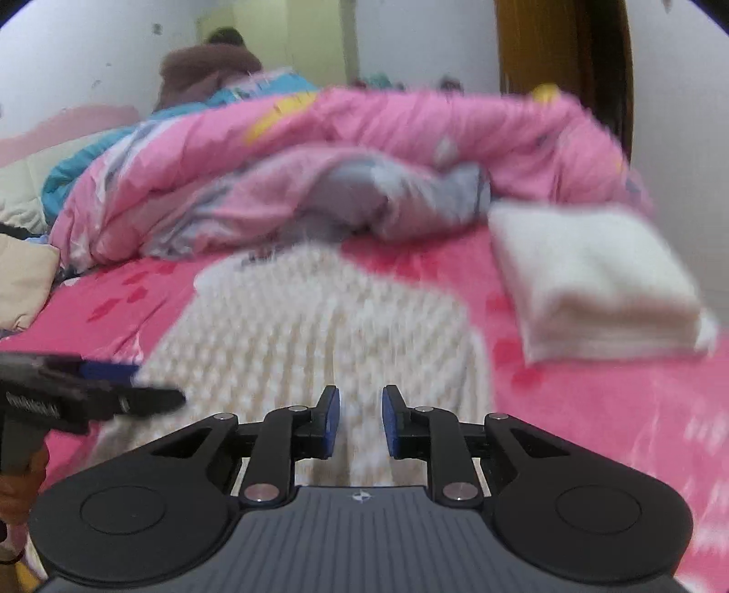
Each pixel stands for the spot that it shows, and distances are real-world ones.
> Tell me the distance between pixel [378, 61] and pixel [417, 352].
258.9 centimetres
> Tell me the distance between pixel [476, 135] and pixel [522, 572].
61.6 centimetres
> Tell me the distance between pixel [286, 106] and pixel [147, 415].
56.7 centimetres
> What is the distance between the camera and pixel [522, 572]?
3.5 centimetres
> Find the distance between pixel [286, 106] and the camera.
52.0 centimetres
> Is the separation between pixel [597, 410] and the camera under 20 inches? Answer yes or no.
Yes
